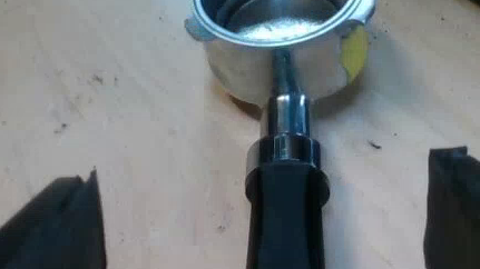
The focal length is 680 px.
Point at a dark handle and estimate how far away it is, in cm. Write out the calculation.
Location: (287, 191)
Edge pixels: (249, 238), (322, 238)
Apparent size = 322 - 249 = 73 px
Real size ≈ 2.0 cm
Depth = focal length × real size / apparent size = 680 × 2.0 / 73 = 18.6 cm
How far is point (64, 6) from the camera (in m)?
0.282
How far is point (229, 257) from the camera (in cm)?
21.1
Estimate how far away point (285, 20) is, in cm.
25.3
